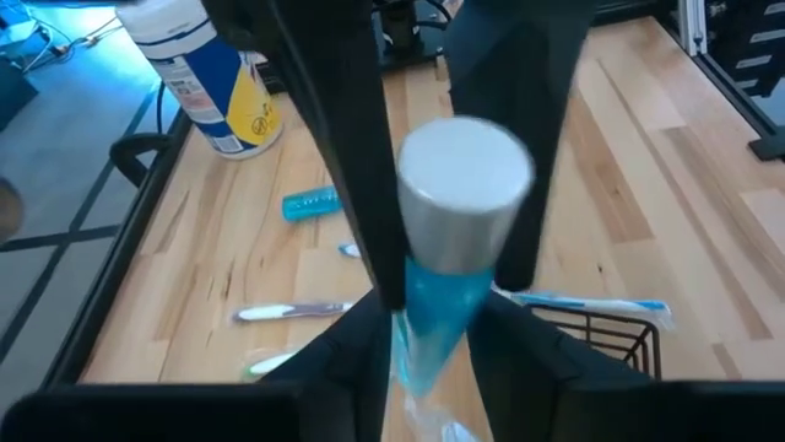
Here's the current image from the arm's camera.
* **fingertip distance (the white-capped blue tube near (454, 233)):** 4.9 cm
